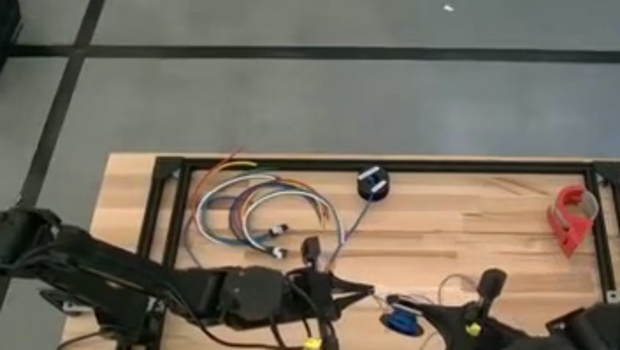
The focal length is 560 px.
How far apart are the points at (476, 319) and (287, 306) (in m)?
0.268
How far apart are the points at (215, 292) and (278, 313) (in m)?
0.092
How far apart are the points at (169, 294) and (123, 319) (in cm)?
20.1
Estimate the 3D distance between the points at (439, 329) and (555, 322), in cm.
15.8
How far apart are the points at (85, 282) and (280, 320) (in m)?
0.297
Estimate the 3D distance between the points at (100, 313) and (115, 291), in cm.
4.5
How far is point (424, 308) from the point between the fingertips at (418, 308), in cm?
1.2
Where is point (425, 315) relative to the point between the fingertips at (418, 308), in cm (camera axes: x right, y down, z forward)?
0.9, 0.9, -1.2
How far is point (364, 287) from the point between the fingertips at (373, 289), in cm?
1.8
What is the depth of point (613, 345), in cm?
67.7
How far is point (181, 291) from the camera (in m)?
0.760
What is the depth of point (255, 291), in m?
0.720
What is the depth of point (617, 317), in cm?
68.5
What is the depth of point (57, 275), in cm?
77.2
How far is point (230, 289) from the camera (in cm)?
72.2
